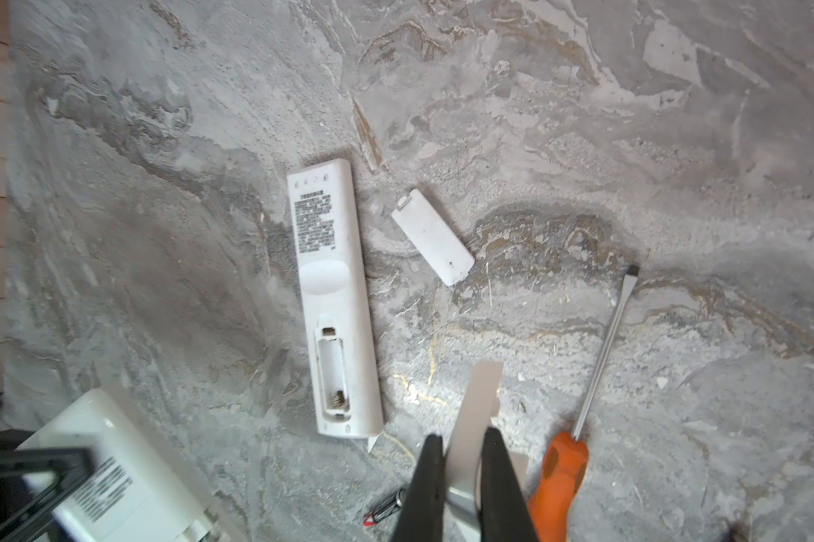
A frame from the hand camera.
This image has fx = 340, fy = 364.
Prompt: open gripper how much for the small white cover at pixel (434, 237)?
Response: 2.5 cm

